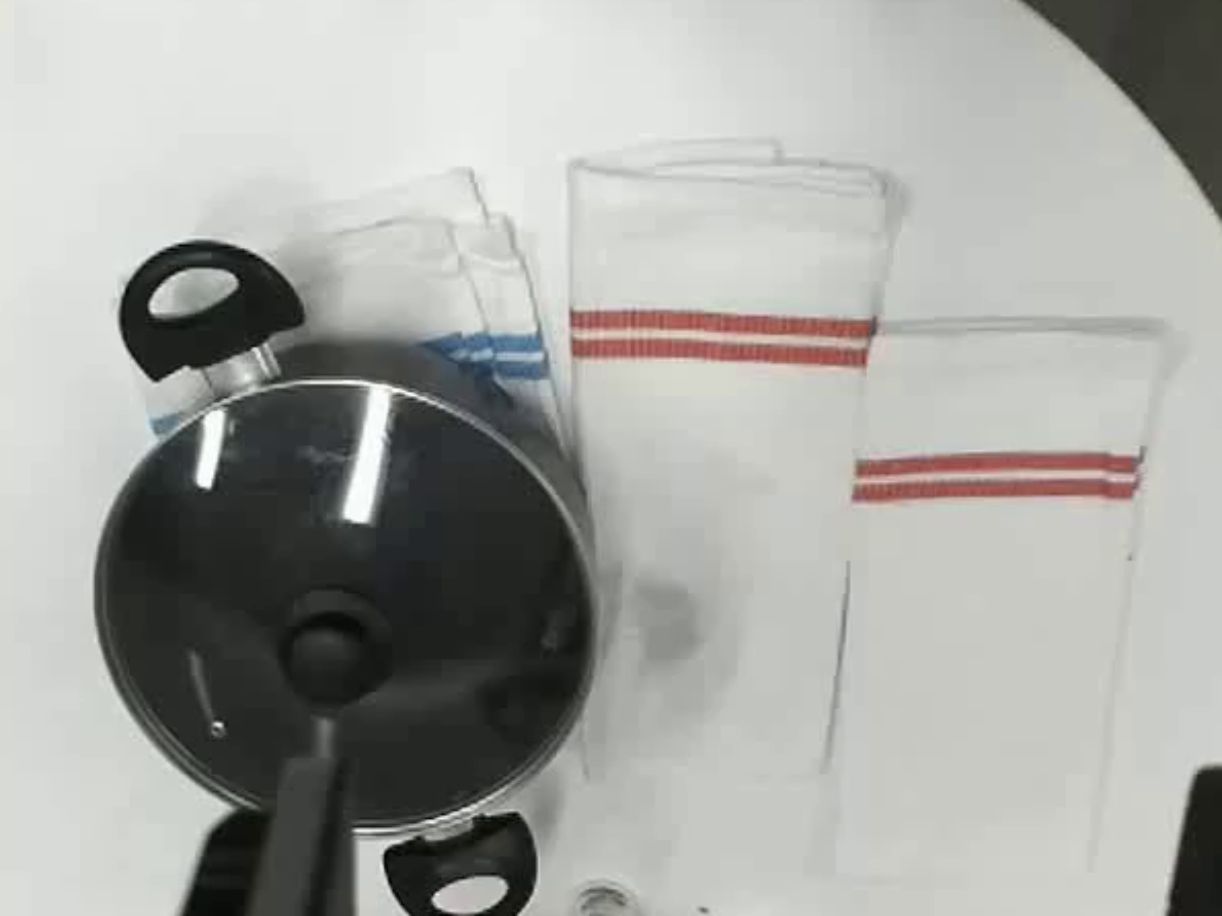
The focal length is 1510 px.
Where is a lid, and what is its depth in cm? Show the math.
Pixel: (341, 543)
Opposite edges: (101, 544), (590, 654)
Size in the image = √((590 - 101)² + (654 - 544)²) = 501 px
True size ≈ 24.4 cm
Depth = focal length × true size / size in the image = 1510 × 24.4 / 501 = 73.5 cm
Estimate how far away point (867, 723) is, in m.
0.859
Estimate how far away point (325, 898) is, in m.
0.132
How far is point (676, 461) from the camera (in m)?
0.794
